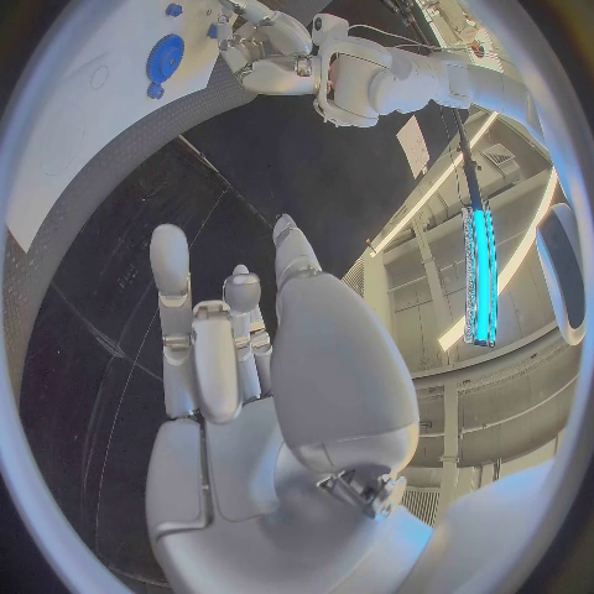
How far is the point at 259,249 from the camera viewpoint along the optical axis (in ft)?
3.020

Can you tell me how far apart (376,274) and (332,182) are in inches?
71.44

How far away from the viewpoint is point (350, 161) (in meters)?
0.850

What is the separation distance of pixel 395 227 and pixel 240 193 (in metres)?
2.279

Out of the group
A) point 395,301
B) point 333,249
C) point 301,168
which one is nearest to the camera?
point 301,168

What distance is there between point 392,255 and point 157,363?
3334 mm

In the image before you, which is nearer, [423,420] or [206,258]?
[206,258]

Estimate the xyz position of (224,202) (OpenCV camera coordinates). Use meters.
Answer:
(-0.369, -0.414, 0.816)

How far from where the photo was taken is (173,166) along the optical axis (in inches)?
25.13

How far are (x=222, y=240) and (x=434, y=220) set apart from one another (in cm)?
338.6

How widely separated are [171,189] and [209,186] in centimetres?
21.0

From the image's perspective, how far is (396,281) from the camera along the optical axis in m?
2.563

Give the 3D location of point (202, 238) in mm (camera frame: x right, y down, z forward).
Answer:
(-434, -227, 721)

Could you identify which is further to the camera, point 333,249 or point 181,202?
point 333,249

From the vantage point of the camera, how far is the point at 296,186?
3.007 feet

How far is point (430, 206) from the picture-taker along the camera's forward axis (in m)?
2.268

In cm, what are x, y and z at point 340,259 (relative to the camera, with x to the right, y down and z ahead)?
(37.1, -22.7, 122.0)

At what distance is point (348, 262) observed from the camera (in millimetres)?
1242

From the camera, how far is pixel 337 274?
1.280 metres

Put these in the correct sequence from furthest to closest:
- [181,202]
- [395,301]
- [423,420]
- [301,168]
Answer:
[395,301] > [423,420] > [301,168] > [181,202]

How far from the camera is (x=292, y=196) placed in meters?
0.947

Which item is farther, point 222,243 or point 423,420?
point 423,420

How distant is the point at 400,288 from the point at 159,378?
10.381 feet
